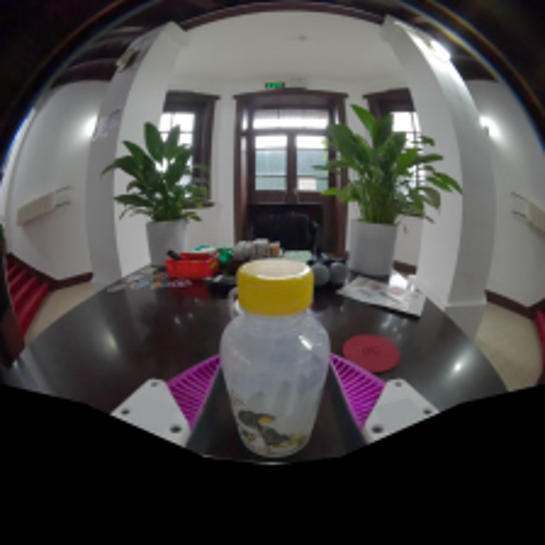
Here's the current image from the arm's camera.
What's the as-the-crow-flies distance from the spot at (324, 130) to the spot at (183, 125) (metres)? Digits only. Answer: 2.461
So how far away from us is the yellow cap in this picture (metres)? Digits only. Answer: 0.094
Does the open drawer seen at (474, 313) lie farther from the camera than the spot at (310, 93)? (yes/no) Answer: Not in frame.
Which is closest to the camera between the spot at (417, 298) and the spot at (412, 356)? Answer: spot at (412, 356)
